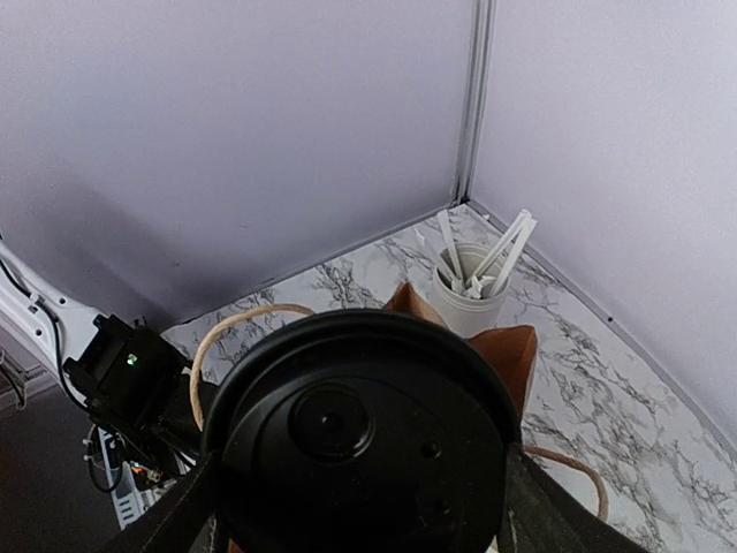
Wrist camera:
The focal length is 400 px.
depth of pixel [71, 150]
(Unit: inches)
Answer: Somewhere near 16.6 in.
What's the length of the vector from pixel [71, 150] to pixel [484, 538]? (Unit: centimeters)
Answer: Close to 58.9 cm.
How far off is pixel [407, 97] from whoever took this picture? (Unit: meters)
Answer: It's 0.670 m away.
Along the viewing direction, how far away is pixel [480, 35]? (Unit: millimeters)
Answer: Roughly 634 mm.
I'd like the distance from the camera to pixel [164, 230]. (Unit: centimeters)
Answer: Its depth is about 58.1 cm.
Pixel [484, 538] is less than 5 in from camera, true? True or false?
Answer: true
